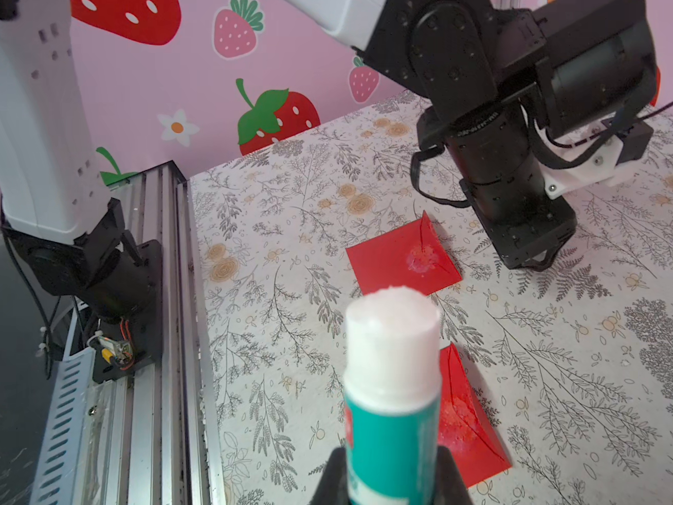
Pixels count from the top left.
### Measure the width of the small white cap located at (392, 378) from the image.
Around 16 millimetres, I'd say.

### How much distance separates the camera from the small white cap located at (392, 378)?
Close to 60 millimetres.

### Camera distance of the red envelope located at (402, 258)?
The red envelope located at (402, 258) sits about 429 millimetres away.

